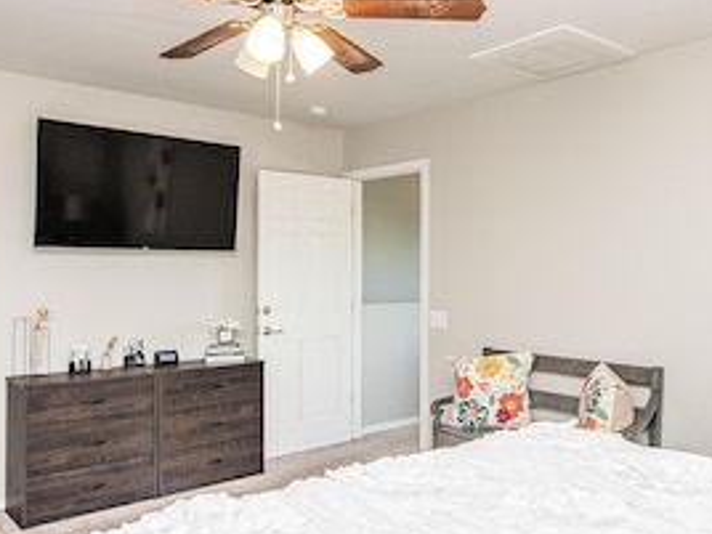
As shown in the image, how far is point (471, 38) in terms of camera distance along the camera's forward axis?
333 centimetres

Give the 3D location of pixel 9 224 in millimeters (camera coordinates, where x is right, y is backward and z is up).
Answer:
(-1964, -4141, 243)

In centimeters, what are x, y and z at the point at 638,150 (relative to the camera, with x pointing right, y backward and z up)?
(147, -358, 60)

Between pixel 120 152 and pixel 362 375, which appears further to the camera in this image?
pixel 362 375

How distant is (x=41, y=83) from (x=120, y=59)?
0.72 meters

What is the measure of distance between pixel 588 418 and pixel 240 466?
7.26ft

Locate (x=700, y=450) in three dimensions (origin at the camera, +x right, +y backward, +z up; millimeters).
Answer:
(1655, -3318, -877)

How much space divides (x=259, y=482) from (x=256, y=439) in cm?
26

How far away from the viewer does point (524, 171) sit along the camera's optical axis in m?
4.16

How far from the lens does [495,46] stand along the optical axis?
3414 millimetres

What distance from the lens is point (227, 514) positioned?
5.73ft

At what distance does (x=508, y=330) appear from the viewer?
4254 millimetres

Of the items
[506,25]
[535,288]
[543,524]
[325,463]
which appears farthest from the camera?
[325,463]

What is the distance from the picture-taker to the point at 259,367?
463 centimetres

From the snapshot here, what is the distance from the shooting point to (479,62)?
3.66 metres

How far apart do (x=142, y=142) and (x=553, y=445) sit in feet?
10.2

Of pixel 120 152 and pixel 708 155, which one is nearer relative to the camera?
pixel 708 155

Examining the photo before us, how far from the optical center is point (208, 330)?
16.1 feet

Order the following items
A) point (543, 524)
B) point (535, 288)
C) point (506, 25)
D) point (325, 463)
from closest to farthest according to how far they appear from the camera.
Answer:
point (543, 524) < point (506, 25) < point (535, 288) < point (325, 463)

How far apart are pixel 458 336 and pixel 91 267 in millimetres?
2342

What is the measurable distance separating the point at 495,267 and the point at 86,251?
252 cm

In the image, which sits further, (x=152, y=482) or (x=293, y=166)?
(x=293, y=166)

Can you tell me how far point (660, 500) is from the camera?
189 cm
